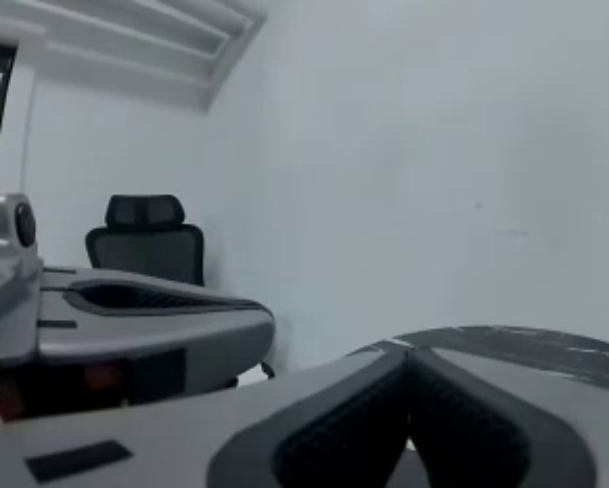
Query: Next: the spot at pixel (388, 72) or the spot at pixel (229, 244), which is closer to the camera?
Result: spot at pixel (388, 72)
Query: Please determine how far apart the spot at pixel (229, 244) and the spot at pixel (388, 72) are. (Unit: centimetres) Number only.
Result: 120
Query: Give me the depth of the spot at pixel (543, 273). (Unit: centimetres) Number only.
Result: 70
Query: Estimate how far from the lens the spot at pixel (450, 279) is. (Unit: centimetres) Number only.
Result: 90
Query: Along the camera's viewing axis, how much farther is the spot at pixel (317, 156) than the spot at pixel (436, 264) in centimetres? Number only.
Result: 32
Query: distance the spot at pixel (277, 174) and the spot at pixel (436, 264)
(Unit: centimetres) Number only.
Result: 83
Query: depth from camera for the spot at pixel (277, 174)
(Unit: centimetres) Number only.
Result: 144
